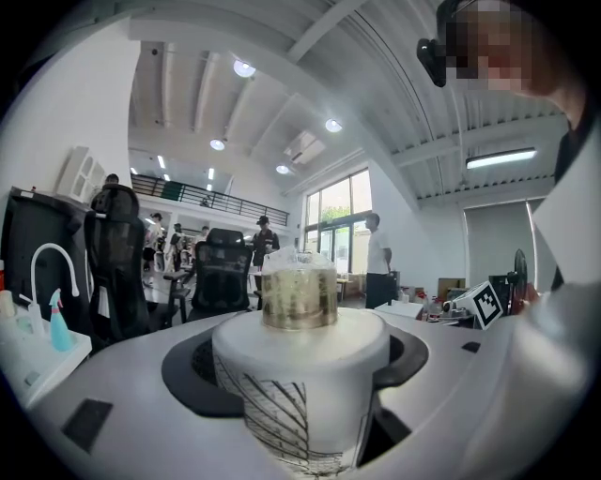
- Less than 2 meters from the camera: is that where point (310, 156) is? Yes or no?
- No.
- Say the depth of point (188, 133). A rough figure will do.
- Maybe 4.0 meters.
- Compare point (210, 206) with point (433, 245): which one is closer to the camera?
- Point (433, 245) is closer to the camera.
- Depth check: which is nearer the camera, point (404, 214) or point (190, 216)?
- Point (404, 214) is closer.
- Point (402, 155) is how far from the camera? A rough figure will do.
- About 1.6 meters from the camera.
